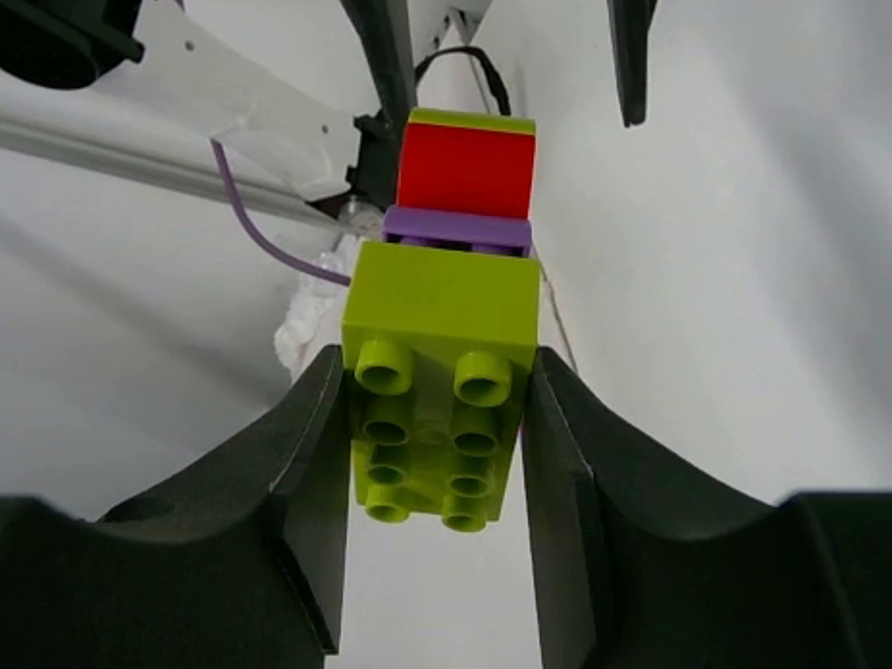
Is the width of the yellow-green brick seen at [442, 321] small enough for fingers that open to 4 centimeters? Yes
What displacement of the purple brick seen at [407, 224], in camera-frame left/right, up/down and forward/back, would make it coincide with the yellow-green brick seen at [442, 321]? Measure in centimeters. right by 1, then down by 2, then back by 4
